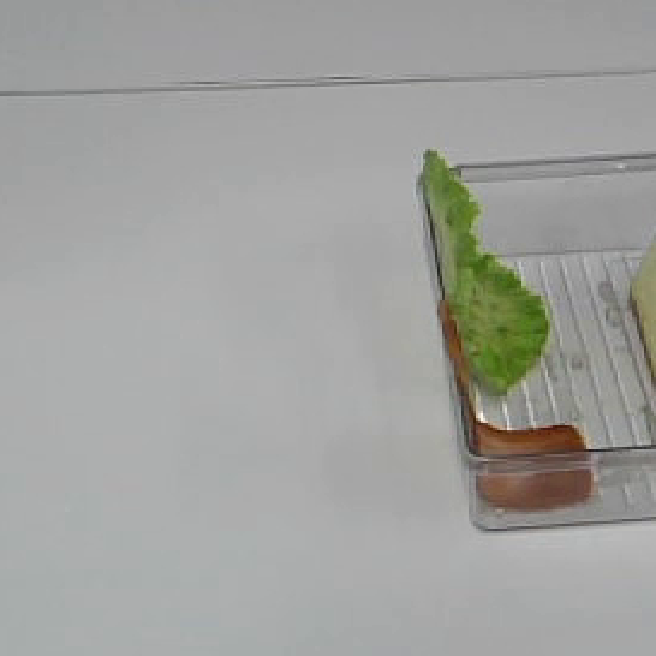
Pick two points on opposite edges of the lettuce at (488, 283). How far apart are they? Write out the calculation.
Actual size ≈ 9.8 cm
Endpoints: (451, 169), (520, 379)
Apparent size = √((520 − 451)² + (379 − 169)²) = 221 px
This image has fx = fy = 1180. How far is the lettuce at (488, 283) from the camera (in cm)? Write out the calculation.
Depth = focal length × actual size / apparent size = 1180 × 9.8 / 221 = 52.3 cm
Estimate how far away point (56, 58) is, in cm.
71.6
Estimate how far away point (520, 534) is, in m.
0.484
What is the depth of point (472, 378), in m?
0.533
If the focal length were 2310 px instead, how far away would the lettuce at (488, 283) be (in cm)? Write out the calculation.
Depth = focal length × actual size / apparent size = 2310 × 9.8 / 221 = 102.4 cm
